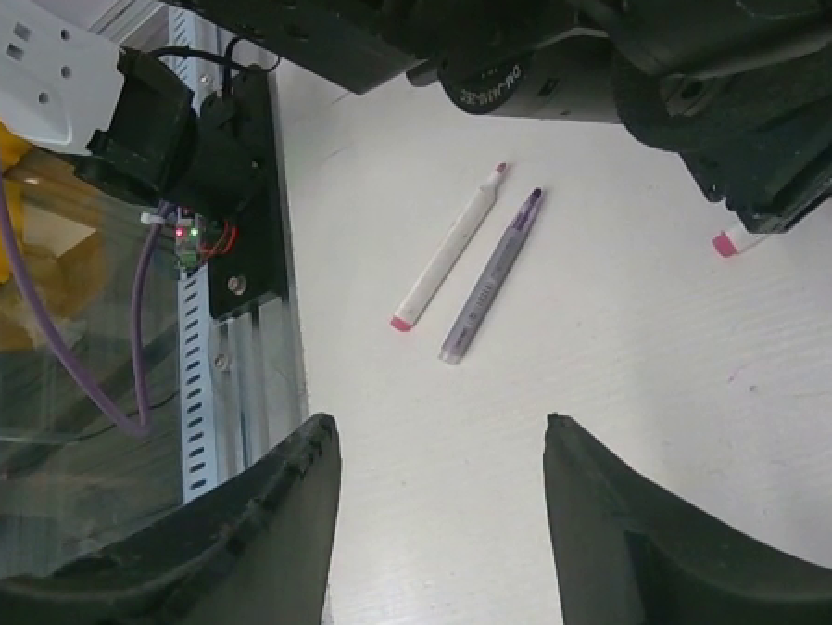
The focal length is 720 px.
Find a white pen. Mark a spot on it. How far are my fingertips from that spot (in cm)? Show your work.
Where the fingertips would meet: pixel (442, 430), depth ≈ 14.9 cm
White pen: pixel (480, 201), depth ≈ 40.2 cm
Ahead = object depth − fingertip depth = 40.2 − 14.9 = 25.3 cm
Right of the fingertips ≈ 1.9 cm
Down from the fingertips ≈ -9.7 cm
Total distance = √(ahead² + right² + down²) = √(25.3² + 1.9² + (-9.7)²) = 27.2 cm
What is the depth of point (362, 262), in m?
0.453
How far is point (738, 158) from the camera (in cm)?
23.6
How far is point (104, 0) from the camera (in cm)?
72.2
